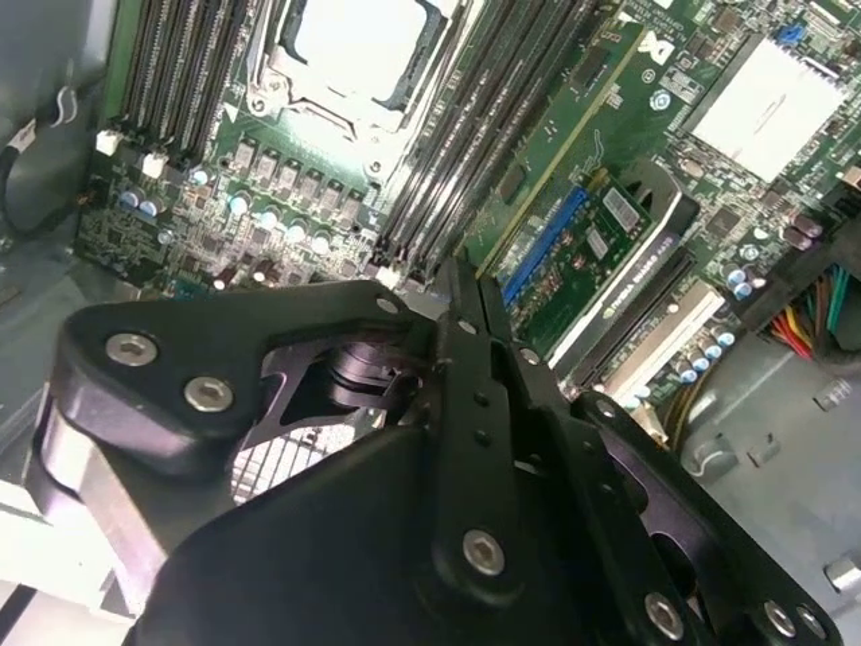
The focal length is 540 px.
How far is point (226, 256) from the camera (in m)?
0.269
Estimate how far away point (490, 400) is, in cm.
9.8
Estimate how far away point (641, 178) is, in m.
0.203
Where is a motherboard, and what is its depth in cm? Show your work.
Location: (237, 106)
Edge pixels: (84, 203), (828, 203)
Span in pixels = 828 - 84 = 744 px
True span: about 34.8 cm
Distance from the camera = focal length * true span / span in pixels = 540 * 34.8 / 744 = 25.3 cm
